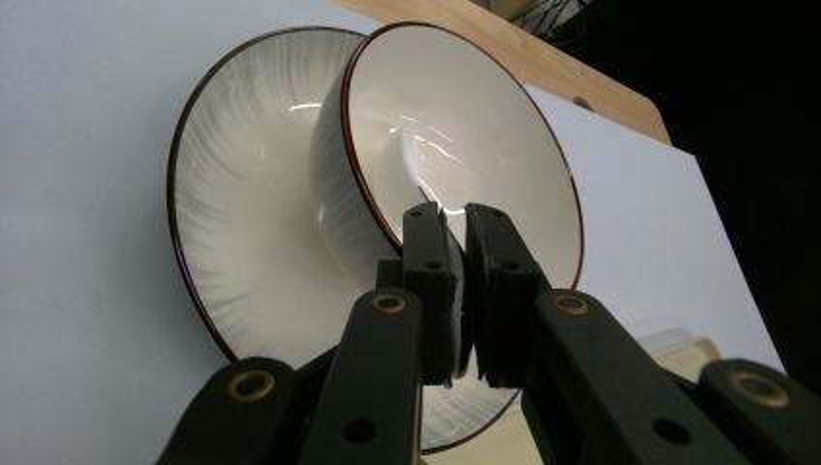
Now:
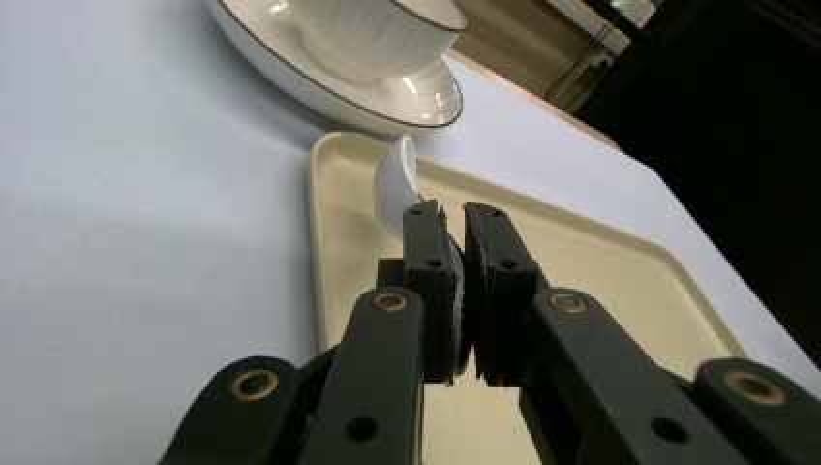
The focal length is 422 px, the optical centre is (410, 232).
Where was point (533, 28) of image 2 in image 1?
out of view
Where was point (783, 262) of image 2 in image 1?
[777, 212]
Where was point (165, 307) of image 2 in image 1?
out of view
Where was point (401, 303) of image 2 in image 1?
on the gripper
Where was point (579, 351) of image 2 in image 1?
on the gripper
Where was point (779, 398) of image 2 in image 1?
on the gripper
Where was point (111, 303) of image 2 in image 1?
out of view
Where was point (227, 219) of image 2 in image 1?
out of view
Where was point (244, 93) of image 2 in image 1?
hidden
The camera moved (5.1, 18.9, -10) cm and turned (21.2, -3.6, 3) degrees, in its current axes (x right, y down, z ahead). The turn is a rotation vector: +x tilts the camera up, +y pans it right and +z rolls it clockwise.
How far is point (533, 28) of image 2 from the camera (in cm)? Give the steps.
In image 1: out of view, so can't triangulate
Depth by eye ≈ 160.4 cm
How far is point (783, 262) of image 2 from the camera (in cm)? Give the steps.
In image 1: (777, 212)
Lens distortion: small
With the camera's turn undone = (777, 212) rotated by (-21.2, 3.6, -3) degrees = (848, 354)
Shift in y = 354 - 262 = 92 px
Pixels from centre = 354 - 232 = 122 px
Depth = (focal length * move down - pixels from centre * move ahead) / shift = (422 * 18.9 - 122 * (-10)) / 92 = (7975.8 - (-1220)) / 92 = 9195.8 / 92 = 100.0 cm
